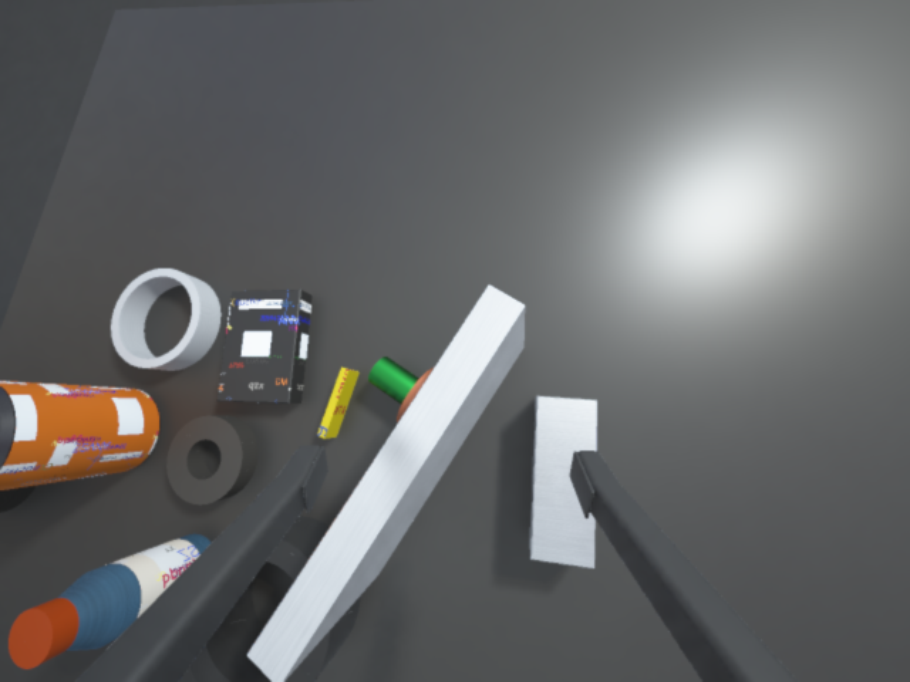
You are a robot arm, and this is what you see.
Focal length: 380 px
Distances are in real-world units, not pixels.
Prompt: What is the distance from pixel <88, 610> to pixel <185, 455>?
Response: 11.0 centimetres

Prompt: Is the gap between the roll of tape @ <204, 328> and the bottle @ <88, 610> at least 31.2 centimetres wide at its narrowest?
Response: no

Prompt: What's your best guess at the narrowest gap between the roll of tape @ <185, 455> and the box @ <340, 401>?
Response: 6.7 centimetres

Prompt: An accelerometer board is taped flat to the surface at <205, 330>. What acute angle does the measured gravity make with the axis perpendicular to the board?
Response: 90°

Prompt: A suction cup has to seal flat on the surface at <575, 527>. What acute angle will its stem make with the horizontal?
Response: 90°

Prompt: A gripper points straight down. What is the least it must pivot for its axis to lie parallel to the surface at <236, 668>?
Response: 0°

